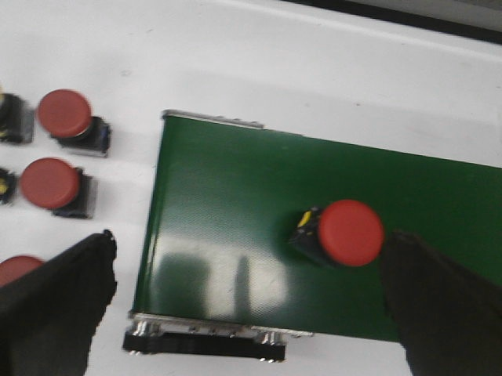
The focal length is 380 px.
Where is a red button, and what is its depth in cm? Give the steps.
Pixel: (351, 229)
Opposite edges: (318, 233), (383, 233)
Size in the image = 383 - 318 = 65 px
Physical size ≈ 3.8 cm
Distance from the camera = focal length · physical size / size in the image = 380 · 3.8 / 65 = 22.2 cm
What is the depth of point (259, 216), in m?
0.289
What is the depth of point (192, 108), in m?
0.373
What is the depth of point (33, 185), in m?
0.268
